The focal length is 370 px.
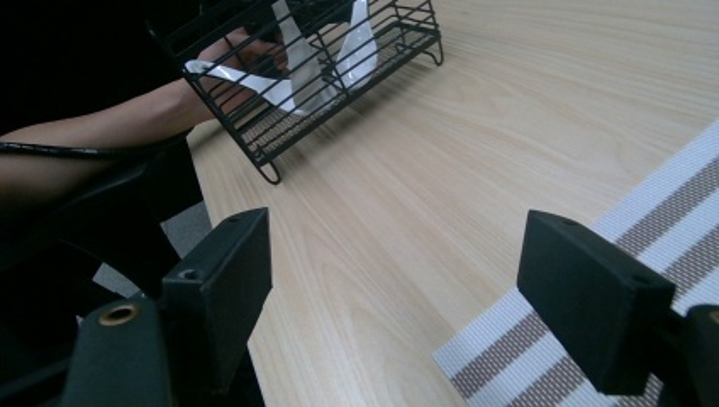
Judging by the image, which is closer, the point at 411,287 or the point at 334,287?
the point at 411,287

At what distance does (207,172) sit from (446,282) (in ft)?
1.00

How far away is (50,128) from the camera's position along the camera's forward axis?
392 mm

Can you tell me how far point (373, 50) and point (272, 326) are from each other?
240mm

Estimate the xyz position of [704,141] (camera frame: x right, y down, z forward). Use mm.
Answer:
(185, -34, 195)

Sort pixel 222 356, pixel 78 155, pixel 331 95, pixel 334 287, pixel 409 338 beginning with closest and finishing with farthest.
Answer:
pixel 222 356 < pixel 409 338 < pixel 334 287 < pixel 331 95 < pixel 78 155

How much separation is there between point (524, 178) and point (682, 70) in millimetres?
123

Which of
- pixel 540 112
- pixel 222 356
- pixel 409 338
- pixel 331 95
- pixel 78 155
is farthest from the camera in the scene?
pixel 78 155

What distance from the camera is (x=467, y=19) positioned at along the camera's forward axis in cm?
39.1

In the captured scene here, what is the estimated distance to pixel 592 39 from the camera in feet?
0.94

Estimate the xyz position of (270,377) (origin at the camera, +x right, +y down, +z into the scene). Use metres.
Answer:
(-0.050, 0.099, 0.209)

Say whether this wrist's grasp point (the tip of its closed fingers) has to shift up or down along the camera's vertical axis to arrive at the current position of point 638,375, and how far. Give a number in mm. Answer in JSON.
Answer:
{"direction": "down", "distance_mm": 24}

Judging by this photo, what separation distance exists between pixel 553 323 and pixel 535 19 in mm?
341

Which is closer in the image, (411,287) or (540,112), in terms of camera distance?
(411,287)

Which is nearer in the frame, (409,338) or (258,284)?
(258,284)

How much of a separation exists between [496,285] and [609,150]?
0.359 feet

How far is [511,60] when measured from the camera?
312mm

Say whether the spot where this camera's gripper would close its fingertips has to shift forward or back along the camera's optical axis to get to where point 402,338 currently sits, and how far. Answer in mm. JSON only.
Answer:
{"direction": "forward", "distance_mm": 81}

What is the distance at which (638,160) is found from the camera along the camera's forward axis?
8.00 inches

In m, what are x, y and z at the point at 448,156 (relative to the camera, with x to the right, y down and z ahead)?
(0.065, -0.035, 0.266)

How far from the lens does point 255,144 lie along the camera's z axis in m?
0.38

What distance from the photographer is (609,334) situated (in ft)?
0.23

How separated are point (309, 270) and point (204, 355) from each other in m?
0.18

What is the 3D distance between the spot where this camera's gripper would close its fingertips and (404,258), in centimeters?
11.7

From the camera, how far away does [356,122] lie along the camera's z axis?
1.136ft

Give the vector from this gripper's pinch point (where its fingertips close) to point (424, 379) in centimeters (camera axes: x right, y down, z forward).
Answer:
(2.3, 7.5, 6.3)

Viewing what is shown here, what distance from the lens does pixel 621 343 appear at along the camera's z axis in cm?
6.8
